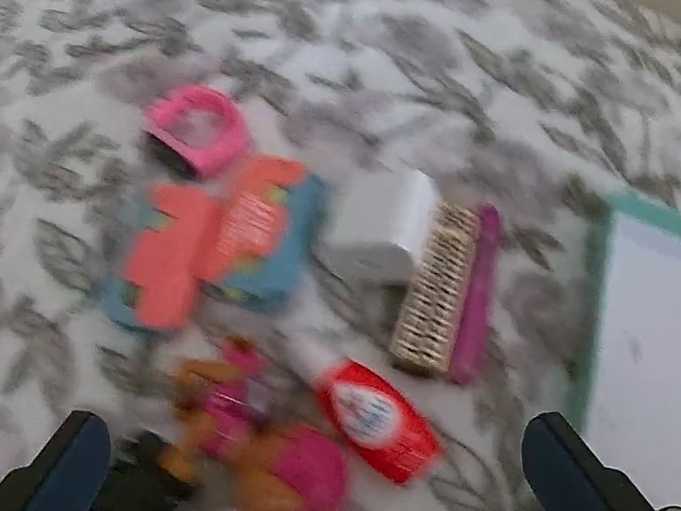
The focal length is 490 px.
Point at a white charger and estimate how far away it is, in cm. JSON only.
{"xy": [375, 233], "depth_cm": 19.5}
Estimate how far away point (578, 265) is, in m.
0.219
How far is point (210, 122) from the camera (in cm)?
27.1
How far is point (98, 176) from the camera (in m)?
0.258
